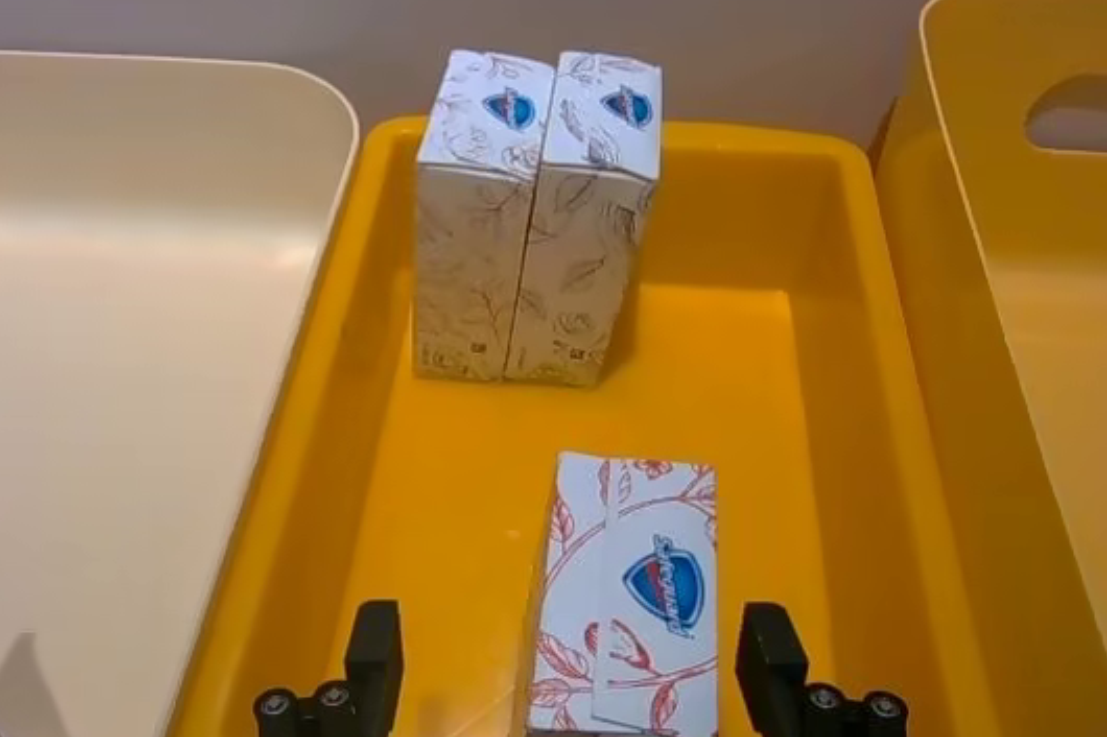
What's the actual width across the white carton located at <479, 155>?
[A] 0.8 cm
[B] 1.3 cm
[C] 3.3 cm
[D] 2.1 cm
[C] 3.3 cm
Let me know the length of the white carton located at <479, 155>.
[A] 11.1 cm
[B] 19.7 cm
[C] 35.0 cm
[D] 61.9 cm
[A] 11.1 cm
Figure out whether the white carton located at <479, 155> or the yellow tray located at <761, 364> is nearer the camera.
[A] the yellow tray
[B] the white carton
[B] the white carton
